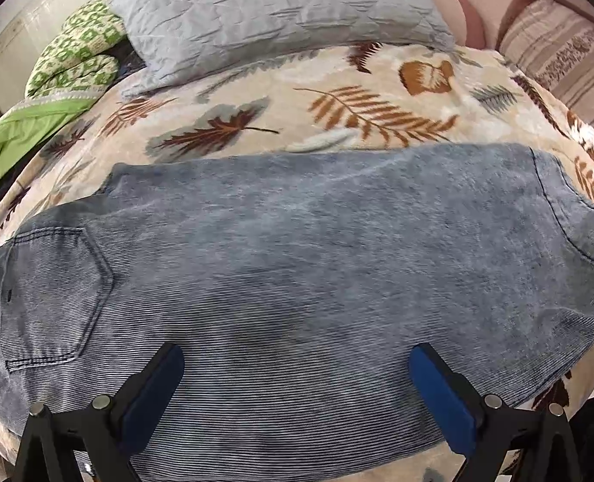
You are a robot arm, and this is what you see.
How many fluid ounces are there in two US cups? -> Two US cups contain 16 US fluid ounces.
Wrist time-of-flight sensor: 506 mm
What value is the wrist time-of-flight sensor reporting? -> The wrist time-of-flight sensor is reporting 506 mm.
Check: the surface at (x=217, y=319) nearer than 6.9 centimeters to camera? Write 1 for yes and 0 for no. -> 0
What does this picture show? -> A two-fingered gripper is held over a grey denim garment spread out on a bed with leaf-patterned bedding.
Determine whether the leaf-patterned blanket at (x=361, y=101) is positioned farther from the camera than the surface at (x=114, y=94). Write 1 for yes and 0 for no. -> 0
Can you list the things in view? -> There is a grey denim garment, leaf-patterned bedding, a grey quilted pillow, green patterned fabric, pinkish-brown striped fabric and two gripper fingers.
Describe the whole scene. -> A grey denim garment with a stitched pocket lies across cream bedding printed with brown and grey leaves. Behind it are a grey quilted pillow, some green and white fabric on the left and pinkish-brown striped fabric on the right. Two dark gripper fingers with blue inner pads reach in from the bottom of the view.
